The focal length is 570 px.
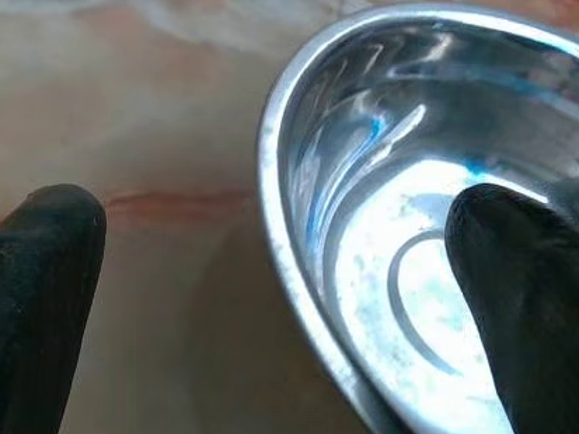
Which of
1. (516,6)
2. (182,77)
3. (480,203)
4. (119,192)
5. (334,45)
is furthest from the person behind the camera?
(516,6)

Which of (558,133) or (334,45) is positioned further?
(558,133)

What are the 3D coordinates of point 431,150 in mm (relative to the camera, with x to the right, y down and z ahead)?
(41, -19, 168)

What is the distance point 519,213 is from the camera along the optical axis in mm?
91

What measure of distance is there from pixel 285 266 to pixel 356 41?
2.64 inches

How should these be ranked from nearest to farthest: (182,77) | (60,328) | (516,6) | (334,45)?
(60,328)
(334,45)
(182,77)
(516,6)

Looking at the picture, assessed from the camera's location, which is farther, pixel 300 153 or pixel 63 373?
pixel 300 153

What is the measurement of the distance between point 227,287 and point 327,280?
0.03 meters

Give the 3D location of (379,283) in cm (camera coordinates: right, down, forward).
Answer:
(2.3, 1.8, 15.6)

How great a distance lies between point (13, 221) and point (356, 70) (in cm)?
9.4

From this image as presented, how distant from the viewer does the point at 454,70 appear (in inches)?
6.22

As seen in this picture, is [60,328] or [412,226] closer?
[60,328]

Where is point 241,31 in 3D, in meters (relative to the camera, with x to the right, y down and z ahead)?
(-0.018, -0.070, 0.210)

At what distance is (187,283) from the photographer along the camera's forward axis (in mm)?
146

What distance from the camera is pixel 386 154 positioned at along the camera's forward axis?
16.3 centimetres

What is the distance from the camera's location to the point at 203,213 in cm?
16.0

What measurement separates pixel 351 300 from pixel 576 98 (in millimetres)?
84

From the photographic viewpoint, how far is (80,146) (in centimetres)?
16.1

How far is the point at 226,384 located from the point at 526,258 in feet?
0.25

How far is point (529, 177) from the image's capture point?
6.82 inches

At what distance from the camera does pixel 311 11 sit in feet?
0.75

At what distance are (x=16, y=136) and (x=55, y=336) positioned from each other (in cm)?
10.6

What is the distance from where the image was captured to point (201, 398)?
0.13 m
